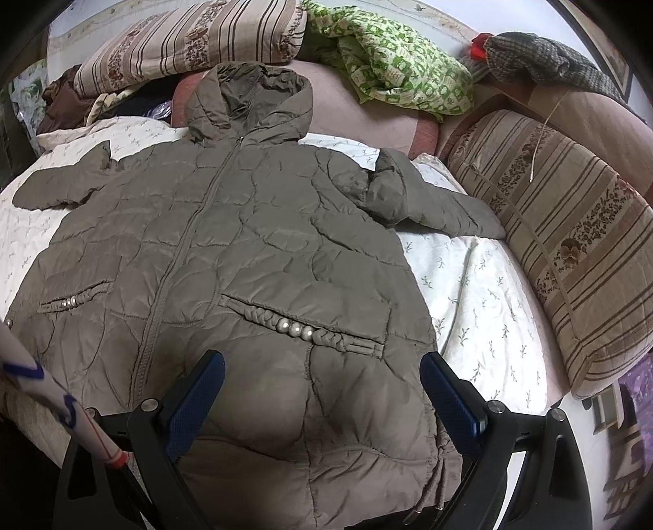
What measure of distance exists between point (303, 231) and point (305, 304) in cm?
11.8

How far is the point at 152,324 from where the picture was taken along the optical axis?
168 mm

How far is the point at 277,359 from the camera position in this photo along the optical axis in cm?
16.1

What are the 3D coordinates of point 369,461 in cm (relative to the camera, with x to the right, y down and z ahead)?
(3.0, 12.0, 13.3)

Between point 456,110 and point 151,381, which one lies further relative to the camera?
point 456,110

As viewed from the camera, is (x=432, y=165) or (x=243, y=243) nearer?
(x=243, y=243)

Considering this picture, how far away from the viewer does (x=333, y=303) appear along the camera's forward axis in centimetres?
19.1

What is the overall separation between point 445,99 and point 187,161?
64.8 centimetres

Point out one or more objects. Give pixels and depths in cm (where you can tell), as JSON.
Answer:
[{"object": "green patterned blanket", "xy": [391, 53]}, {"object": "beaded pocket", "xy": [302, 326], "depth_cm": 17.7}, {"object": "olive quilted hooded jacket", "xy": [228, 245], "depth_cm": 24.2}]

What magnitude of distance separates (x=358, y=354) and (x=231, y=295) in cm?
10.8

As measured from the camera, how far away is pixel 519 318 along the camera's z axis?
1.034 feet

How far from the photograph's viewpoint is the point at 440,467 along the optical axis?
13.7 centimetres

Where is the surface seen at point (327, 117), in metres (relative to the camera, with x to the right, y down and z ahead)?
(0.012, -0.428, 0.555)

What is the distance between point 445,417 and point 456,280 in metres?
0.298

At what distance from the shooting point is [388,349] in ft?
0.586

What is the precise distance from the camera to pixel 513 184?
0.437 metres

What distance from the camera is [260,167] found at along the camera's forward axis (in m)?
0.373

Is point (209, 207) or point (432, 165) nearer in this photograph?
point (209, 207)
